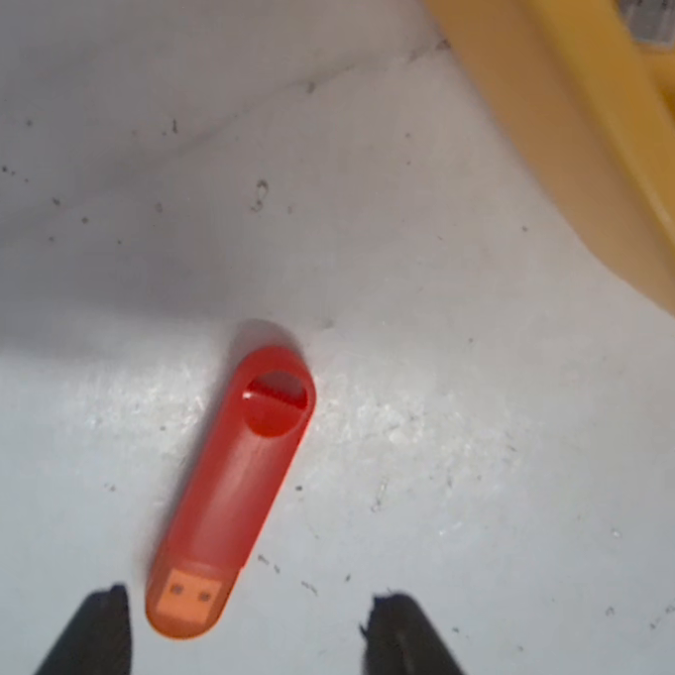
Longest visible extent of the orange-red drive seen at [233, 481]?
Approx. 0.067 meters.
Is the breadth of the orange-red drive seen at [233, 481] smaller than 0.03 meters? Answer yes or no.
Yes.
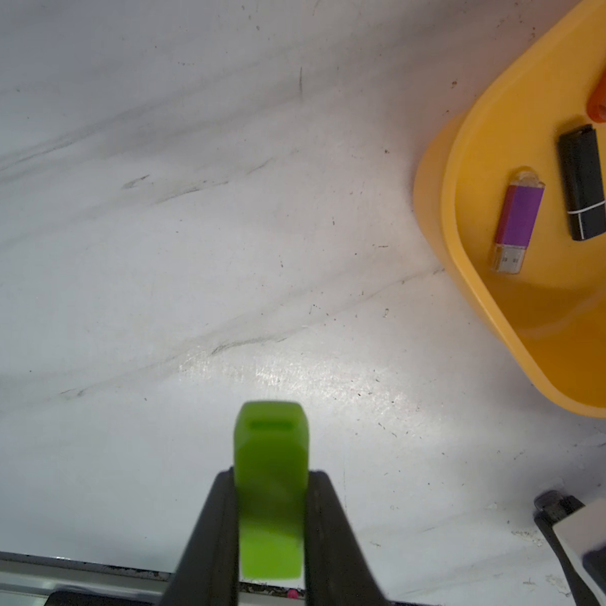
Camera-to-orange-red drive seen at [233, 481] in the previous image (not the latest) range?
Approx. 0.133 meters.
